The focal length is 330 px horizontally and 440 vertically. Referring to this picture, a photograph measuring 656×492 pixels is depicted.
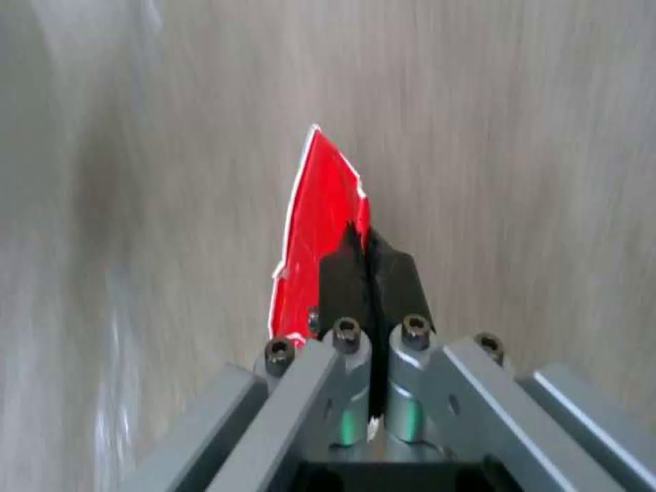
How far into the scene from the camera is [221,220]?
298 mm

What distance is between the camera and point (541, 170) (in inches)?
8.47

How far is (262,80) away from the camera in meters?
0.293

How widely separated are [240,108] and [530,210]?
0.238 metres

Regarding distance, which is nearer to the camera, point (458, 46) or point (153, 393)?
point (458, 46)

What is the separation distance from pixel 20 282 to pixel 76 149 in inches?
5.53

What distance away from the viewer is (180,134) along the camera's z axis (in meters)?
0.315

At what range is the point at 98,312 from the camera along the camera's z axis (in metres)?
0.334

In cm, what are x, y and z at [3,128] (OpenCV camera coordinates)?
(-37.1, -10.2, 37.8)

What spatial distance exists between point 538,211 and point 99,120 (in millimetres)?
408

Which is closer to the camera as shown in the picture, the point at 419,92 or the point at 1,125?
the point at 419,92

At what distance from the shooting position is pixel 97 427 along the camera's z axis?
315 millimetres

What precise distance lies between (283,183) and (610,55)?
234mm

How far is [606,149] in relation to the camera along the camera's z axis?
205 mm

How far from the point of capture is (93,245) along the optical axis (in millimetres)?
343

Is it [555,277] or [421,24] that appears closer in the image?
[555,277]

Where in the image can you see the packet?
(315, 225)

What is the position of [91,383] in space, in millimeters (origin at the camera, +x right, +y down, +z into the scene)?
(-235, 100, 326)
